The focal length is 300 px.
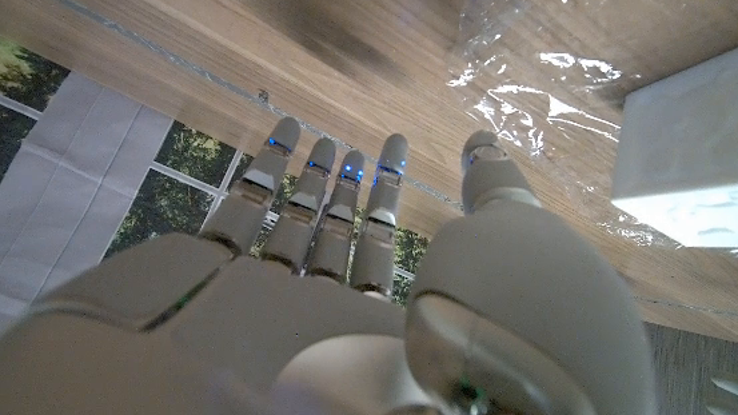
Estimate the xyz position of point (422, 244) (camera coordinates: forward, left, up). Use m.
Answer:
(0.667, -0.120, -0.078)

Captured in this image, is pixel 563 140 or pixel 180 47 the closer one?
pixel 563 140

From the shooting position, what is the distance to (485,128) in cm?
21.2

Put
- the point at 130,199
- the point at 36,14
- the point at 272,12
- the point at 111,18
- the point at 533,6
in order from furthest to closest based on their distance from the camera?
the point at 130,199 > the point at 36,14 > the point at 111,18 > the point at 272,12 > the point at 533,6

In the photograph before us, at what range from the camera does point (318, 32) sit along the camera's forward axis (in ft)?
0.604

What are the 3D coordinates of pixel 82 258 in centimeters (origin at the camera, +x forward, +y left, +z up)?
(45.8, 44.4, -7.2)

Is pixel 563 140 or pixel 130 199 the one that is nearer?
pixel 563 140

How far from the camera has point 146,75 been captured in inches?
14.27

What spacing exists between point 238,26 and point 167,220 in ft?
1.341

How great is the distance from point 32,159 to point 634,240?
79.2cm

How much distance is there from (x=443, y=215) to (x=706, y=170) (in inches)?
13.61

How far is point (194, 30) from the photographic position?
9.15 inches

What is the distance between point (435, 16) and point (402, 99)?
7.4 centimetres

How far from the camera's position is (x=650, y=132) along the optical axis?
13.0cm

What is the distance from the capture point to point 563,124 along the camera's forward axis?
0.589 ft

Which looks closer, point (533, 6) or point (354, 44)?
point (533, 6)

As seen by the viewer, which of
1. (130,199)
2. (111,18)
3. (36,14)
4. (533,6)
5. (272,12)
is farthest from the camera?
(130,199)

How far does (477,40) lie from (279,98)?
20.0 cm

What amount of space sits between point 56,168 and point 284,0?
0.522 metres

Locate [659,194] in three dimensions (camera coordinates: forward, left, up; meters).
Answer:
(0.120, -0.118, 0.005)

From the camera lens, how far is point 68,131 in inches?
18.25

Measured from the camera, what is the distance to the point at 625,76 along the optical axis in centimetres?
13.7

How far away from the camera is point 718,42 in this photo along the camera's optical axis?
11.1 cm
